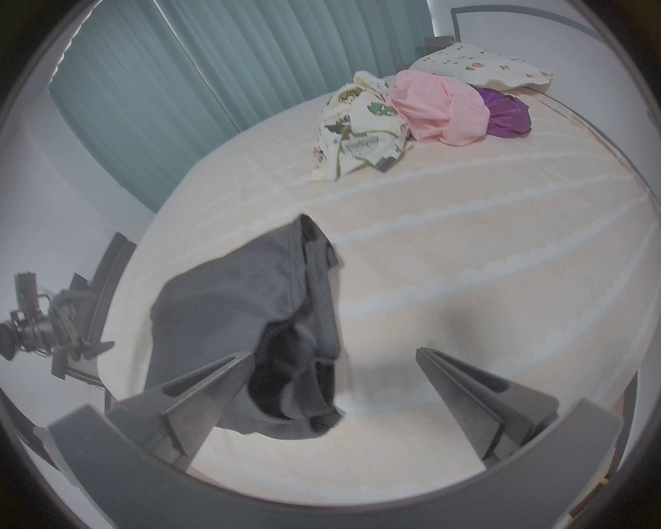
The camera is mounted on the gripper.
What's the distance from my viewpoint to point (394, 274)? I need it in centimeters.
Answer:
15.5 cm
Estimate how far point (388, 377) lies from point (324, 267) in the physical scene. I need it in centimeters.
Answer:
10.6 cm
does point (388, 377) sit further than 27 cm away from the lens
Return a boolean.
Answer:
false
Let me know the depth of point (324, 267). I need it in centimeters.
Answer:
16.4 cm
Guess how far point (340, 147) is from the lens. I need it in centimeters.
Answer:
24.3 cm
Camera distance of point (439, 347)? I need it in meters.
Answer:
0.113 m
